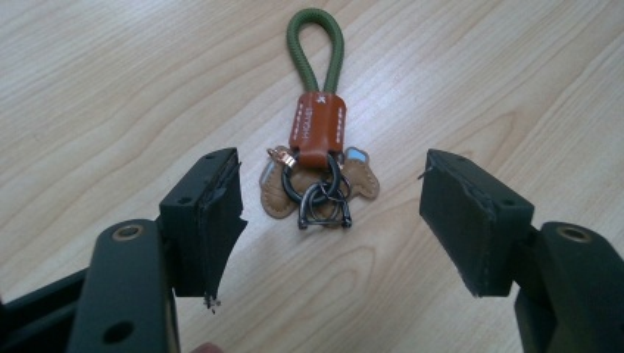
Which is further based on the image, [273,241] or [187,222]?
[273,241]

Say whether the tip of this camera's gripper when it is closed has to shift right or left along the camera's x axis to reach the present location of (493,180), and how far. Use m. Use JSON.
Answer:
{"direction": "right", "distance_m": 0.043}

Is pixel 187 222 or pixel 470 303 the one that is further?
pixel 470 303

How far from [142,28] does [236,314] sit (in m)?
0.168

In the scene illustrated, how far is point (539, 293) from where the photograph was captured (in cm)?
6.7

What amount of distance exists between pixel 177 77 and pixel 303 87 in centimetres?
7.1

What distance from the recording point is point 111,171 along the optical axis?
0.517 ft

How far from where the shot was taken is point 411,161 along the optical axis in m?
0.170

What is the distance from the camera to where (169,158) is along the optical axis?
6.37 inches

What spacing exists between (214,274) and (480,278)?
2.66 inches

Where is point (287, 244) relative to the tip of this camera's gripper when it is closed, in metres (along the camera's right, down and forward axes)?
(-0.016, 0.037, 0.044)

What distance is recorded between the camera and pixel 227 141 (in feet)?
0.547

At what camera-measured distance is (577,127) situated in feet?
0.601

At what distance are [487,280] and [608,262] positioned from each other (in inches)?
0.94

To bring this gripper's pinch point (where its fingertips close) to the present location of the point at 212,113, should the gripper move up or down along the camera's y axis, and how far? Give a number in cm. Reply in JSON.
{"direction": "up", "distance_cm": 2.9}

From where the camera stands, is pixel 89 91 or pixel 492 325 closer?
pixel 492 325

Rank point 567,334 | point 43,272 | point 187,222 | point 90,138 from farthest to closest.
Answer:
point 90,138, point 43,272, point 187,222, point 567,334

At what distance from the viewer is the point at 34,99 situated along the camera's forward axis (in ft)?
0.548

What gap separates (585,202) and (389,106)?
0.378 ft

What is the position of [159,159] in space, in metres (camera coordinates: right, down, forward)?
(-0.077, -0.009, 0.161)

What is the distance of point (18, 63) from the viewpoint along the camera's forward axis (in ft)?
0.567

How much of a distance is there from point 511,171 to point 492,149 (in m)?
0.015

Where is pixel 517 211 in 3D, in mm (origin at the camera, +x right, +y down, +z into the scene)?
(46, 8, 72)

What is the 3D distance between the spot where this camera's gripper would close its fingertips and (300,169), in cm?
5.1

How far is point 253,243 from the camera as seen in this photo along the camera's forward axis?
15.1cm

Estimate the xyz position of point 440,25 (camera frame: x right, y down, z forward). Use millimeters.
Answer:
(81, -96, 201)

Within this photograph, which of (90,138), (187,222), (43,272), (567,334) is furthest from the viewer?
(90,138)
